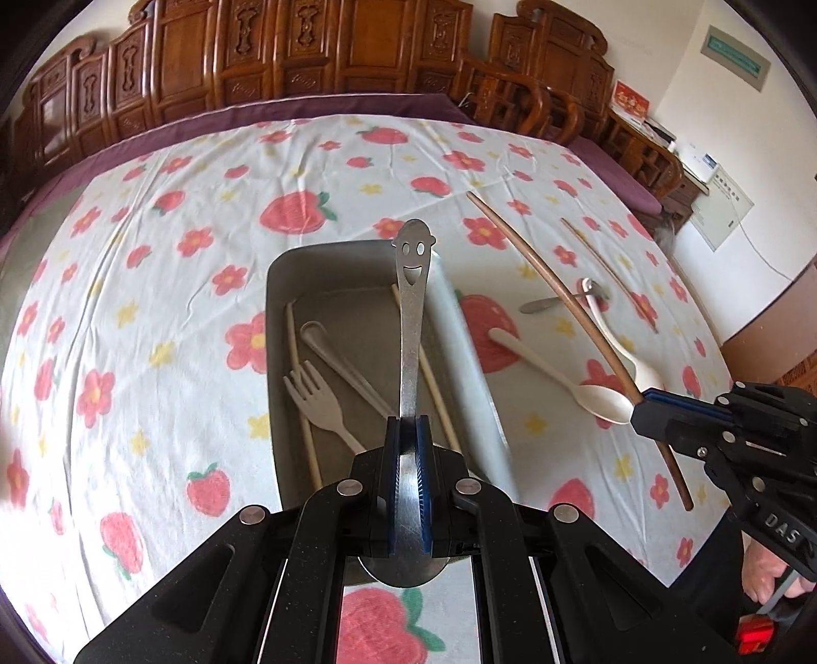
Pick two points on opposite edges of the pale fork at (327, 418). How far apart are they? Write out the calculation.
True span ≈ 6.2 cm
Edge pixels: (293, 368), (347, 446)
Apparent span = √((347 − 293)² + (446 − 368)²) = 95 px
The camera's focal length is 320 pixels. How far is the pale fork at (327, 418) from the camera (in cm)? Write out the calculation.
Distance = focal length × true span ÷ apparent span = 320 × 6.2 ÷ 95 = 20.9 cm
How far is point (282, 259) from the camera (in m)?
0.197
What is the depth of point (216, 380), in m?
0.201
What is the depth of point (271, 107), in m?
0.705
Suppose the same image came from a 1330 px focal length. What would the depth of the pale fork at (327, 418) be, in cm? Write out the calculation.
Distance = focal length × true span ÷ apparent span = 1330 × 6.2 ÷ 95 = 86.8 cm
